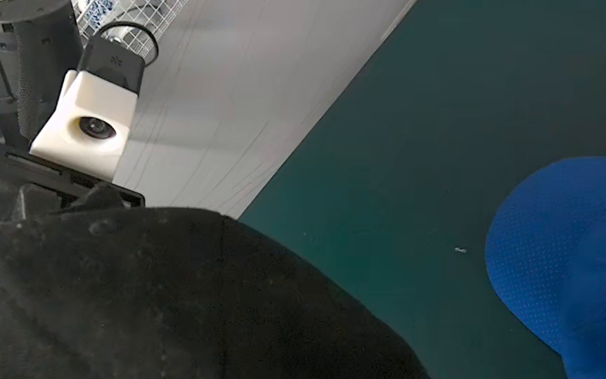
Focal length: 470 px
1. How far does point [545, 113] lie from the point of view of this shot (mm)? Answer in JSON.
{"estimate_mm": 614}
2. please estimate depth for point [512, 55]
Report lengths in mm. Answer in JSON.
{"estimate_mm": 707}
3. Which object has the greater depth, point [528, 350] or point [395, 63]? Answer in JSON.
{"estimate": "point [395, 63]"}
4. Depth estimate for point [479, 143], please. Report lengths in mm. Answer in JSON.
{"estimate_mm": 643}
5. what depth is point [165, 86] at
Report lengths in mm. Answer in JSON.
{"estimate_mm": 749}
